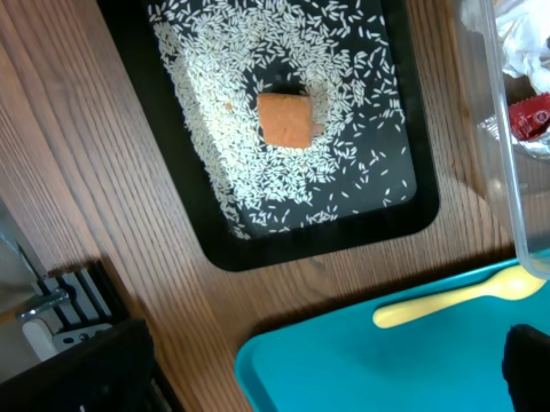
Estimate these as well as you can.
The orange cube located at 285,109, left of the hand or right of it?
left
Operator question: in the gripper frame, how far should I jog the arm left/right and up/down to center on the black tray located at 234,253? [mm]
80 mm left and 102 mm down
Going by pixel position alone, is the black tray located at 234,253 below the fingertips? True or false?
false
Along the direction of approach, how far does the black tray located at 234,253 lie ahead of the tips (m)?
0.196 m
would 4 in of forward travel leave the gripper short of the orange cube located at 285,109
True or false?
true
